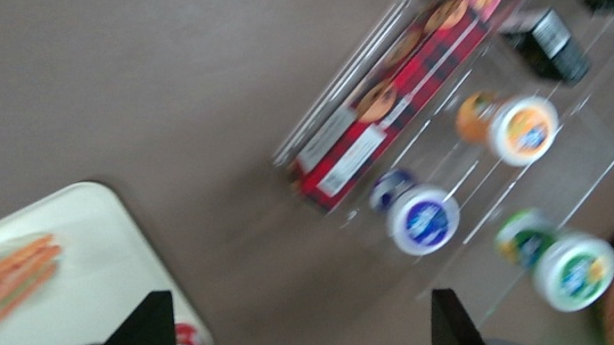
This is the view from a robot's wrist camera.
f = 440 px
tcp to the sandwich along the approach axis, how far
25.1 centimeters
